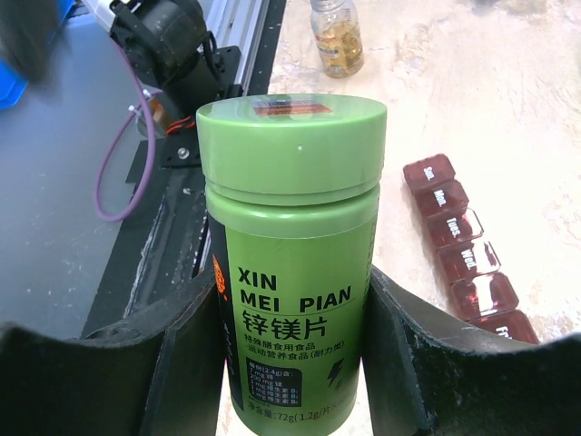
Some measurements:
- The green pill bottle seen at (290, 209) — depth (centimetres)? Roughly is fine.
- Approx. 8 cm.
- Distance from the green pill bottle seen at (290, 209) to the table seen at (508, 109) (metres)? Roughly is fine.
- Approx. 0.35 m.
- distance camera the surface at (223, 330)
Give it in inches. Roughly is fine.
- Approx. 4 in.
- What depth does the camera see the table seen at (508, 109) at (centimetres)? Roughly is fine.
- Approx. 34 cm.
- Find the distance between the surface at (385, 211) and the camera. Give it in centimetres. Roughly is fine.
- Approx. 33 cm.
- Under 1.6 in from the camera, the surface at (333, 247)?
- No.
